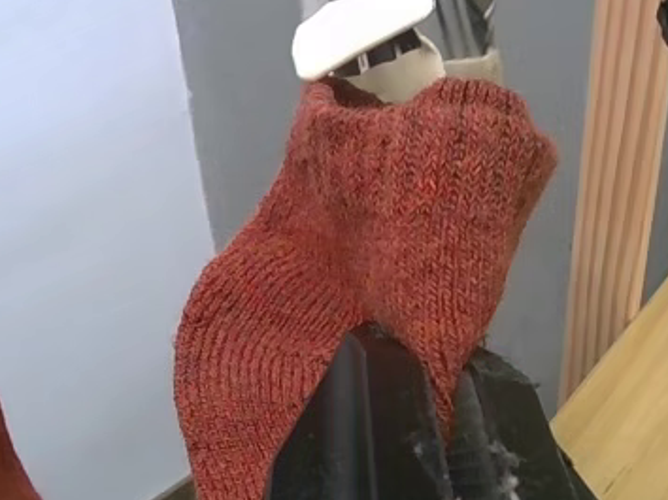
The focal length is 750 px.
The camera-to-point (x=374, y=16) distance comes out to 4.7 inches.
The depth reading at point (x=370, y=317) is 3.8 inches.
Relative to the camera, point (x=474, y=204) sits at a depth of 3.2 inches.
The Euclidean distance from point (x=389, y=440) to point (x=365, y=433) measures 0.1 inches.
